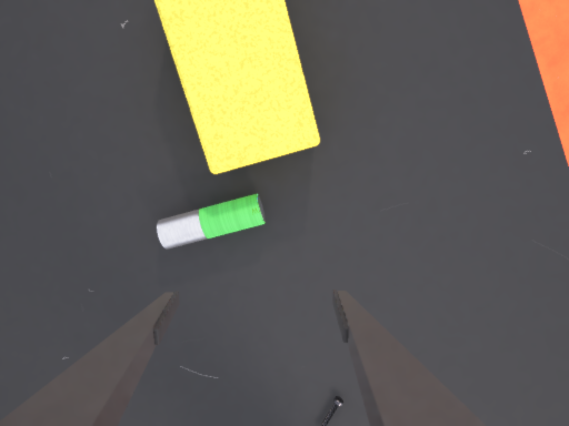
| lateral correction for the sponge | left |
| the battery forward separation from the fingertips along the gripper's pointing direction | 3.7 in |
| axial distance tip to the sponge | 3.2 in |
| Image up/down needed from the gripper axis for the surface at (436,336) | down |
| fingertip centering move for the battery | 1.3 in to the left and 0.2 in up |
